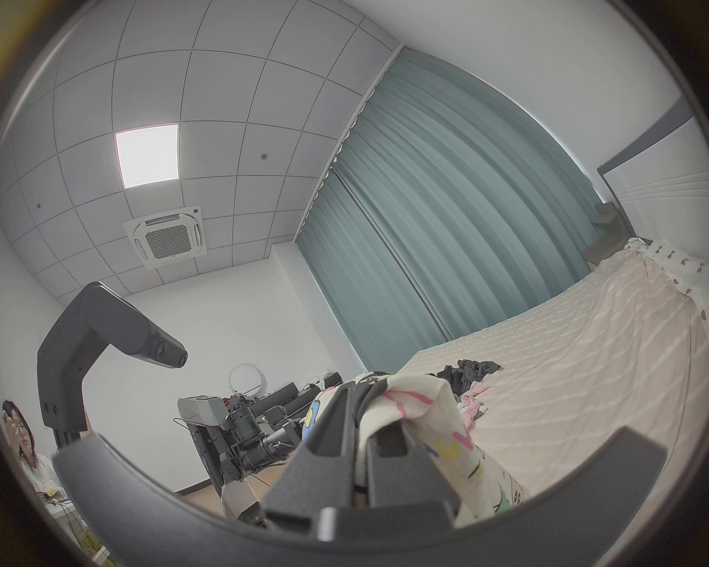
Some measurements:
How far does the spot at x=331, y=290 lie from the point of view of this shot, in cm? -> It's about 300.5 cm away.
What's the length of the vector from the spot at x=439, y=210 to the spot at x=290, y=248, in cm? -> Close to 264.4 cm.
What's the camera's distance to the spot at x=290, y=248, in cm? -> It's roughly 335.0 cm from the lens.
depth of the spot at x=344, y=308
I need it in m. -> About 2.865 m from the camera.
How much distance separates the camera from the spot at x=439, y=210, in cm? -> I'd estimate 150.7 cm.
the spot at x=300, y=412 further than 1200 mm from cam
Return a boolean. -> True
